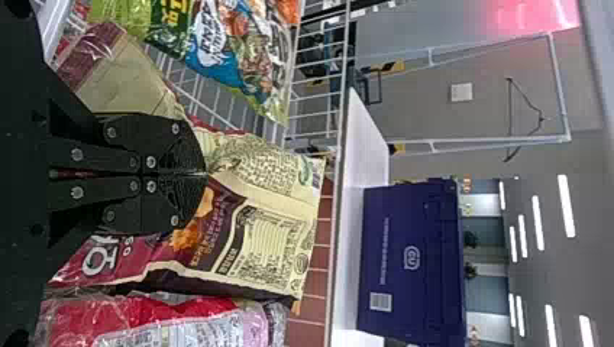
Question: Of the two, the point at column 246, row 73 and the point at column 524, row 159, which one is farther back?
Answer: My answer is the point at column 524, row 159.

Question: Range to the point at column 413, row 123?
Answer: The point at column 413, row 123 sits about 2.13 metres away.

Question: Which sits closer to the camera, the point at column 484, row 298 or the point at column 440, row 260, in this frame?
Answer: The point at column 440, row 260, by the look of it.

